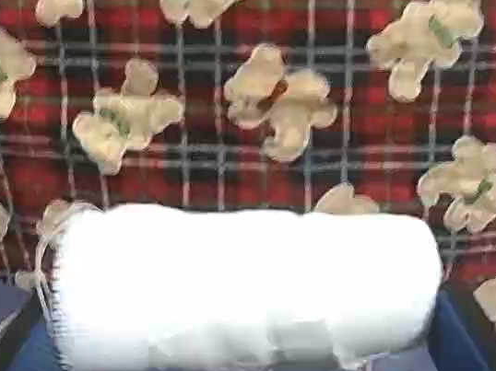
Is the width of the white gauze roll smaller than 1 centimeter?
Nope.

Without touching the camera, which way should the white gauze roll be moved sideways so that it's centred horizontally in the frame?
Right.

